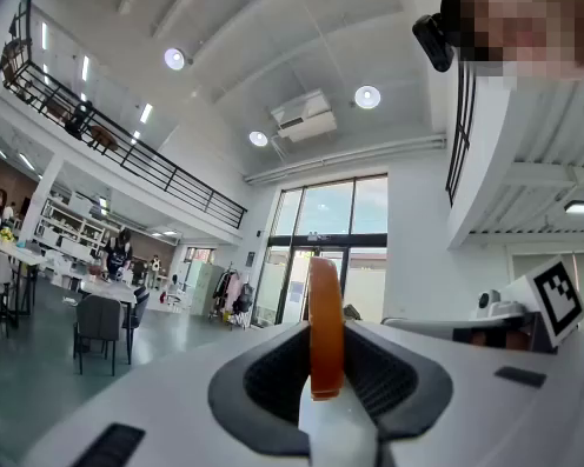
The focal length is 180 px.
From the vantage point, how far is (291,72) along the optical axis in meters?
3.50

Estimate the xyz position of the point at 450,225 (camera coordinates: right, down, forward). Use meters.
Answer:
(2.547, -0.145, 2.199)

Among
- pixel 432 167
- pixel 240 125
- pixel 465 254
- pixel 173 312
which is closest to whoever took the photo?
pixel 465 254

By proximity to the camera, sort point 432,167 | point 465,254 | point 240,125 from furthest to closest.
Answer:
point 240,125, point 432,167, point 465,254

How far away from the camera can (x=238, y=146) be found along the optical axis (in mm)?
5770

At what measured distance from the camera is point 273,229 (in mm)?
5493

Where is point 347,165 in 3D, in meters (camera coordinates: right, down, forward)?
(1.449, -1.836, 4.380)

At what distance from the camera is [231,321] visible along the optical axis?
4.05 m

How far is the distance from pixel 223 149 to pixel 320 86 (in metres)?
3.56

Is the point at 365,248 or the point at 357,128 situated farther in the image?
the point at 357,128

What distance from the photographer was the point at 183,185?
14.959ft

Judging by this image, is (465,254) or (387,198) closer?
(465,254)

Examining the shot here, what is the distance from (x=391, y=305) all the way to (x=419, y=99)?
461.1 cm

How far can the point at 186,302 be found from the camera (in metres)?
6.15

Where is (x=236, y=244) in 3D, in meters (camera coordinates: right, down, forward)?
(-1.791, 0.334, 5.646)

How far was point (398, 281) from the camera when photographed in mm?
2762

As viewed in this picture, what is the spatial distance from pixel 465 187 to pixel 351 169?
3088 mm

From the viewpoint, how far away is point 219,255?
6222 mm

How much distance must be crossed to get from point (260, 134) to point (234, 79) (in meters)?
1.83

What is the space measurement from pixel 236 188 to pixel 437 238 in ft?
19.45

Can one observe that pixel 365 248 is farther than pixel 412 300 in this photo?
Yes

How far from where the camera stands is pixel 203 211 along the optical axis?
16.321 ft

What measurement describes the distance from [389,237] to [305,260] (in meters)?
2.12
